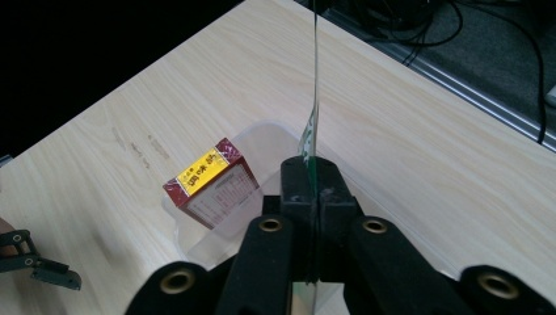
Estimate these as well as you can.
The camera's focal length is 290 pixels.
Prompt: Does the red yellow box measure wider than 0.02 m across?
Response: Yes.

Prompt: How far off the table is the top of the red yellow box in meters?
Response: 0.126 m.

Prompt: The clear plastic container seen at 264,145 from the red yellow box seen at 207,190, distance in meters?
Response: 0.090 m.

